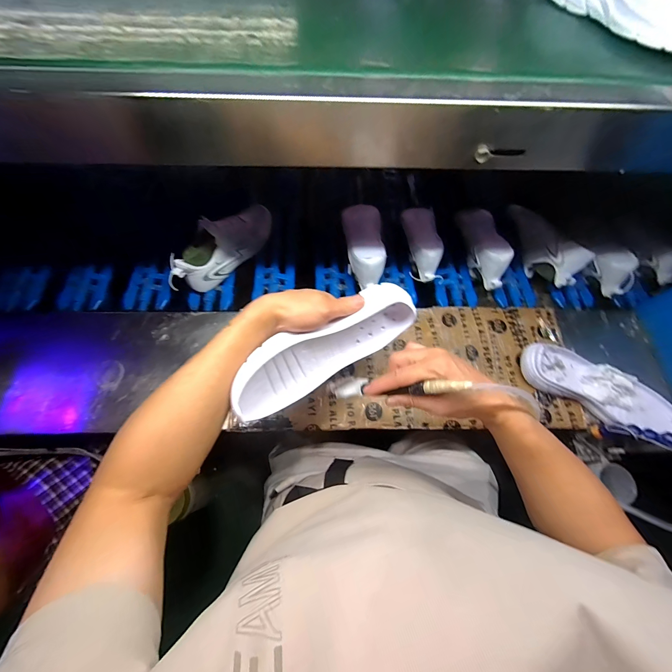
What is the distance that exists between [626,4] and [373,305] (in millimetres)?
469

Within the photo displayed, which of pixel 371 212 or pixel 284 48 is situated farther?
pixel 371 212

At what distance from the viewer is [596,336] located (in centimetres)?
64.8

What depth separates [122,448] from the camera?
28.4 cm

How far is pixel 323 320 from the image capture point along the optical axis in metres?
0.368

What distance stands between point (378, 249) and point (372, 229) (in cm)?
8.1

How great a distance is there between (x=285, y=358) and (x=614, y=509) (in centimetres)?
39.9

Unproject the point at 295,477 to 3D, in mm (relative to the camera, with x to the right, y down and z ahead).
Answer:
(-75, 260, 560)

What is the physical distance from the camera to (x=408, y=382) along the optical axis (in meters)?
0.341

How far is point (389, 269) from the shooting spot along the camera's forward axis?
0.721m

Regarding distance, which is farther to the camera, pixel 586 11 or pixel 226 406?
pixel 586 11

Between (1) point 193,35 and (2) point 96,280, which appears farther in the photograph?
(2) point 96,280

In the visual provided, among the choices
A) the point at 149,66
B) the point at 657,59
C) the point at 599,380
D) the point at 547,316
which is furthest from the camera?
the point at 547,316

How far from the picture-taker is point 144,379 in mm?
591

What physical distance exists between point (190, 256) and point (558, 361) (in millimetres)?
752

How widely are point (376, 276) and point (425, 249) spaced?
121mm

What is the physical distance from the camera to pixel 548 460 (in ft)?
1.089

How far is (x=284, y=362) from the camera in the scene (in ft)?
1.268

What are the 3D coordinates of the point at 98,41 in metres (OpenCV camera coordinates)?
(-0.259, -0.320, 0.330)

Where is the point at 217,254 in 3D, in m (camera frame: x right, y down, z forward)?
(-0.249, -0.172, 0.638)

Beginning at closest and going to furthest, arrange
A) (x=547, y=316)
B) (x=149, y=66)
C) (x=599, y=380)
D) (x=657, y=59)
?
(x=149, y=66)
(x=657, y=59)
(x=599, y=380)
(x=547, y=316)

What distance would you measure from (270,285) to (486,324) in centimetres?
48.3

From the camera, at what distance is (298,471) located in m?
0.570
